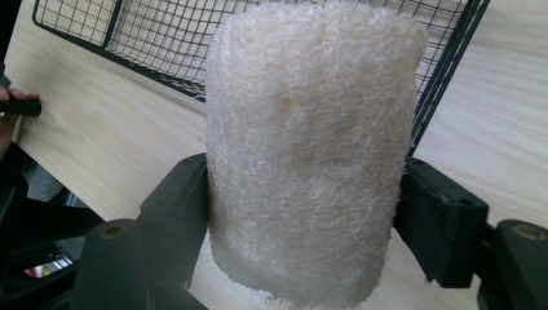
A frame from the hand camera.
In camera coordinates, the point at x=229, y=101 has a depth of 6.6 centimeters.
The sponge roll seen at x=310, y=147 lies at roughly 6.5 centimeters from the camera.
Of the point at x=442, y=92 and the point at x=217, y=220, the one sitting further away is the point at x=442, y=92.
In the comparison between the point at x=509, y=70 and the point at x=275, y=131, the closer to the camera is the point at x=275, y=131.
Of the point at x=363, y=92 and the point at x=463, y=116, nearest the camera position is the point at x=363, y=92.
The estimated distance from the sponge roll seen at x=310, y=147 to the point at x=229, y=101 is 2.2 centimeters.
